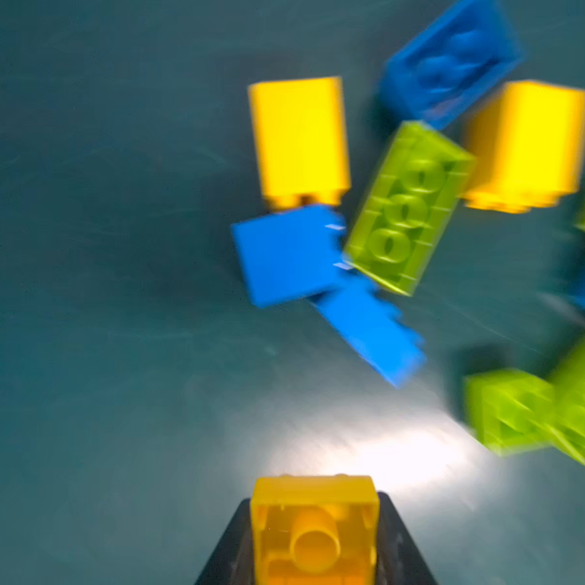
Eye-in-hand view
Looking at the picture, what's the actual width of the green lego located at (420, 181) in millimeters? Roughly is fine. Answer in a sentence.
I'd put it at 38 mm.
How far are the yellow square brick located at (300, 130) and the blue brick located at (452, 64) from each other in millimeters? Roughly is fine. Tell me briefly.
78 mm
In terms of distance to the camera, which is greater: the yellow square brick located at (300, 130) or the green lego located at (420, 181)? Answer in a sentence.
The green lego is the more distant one.
